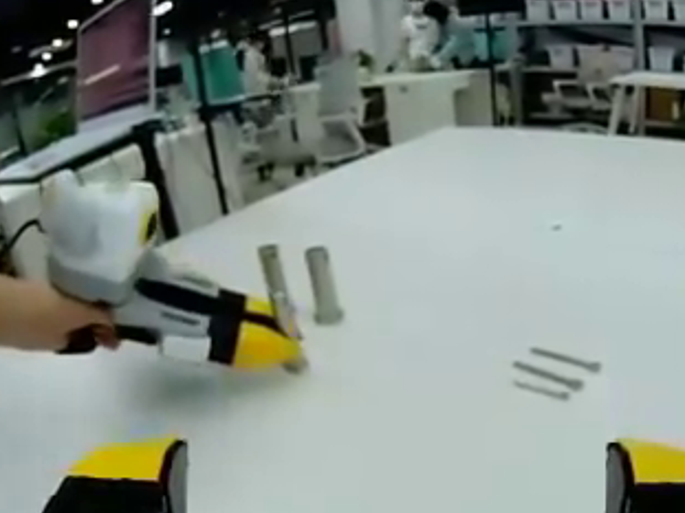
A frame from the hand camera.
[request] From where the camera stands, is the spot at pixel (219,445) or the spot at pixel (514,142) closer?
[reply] the spot at pixel (219,445)
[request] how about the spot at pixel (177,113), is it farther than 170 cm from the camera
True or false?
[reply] true
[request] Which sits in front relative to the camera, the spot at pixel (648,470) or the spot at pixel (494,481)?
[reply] the spot at pixel (648,470)
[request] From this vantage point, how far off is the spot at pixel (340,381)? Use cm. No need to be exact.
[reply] 32 cm
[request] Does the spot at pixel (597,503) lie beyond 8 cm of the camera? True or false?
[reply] true
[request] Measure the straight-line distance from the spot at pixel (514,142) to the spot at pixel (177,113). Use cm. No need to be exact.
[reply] 214 cm
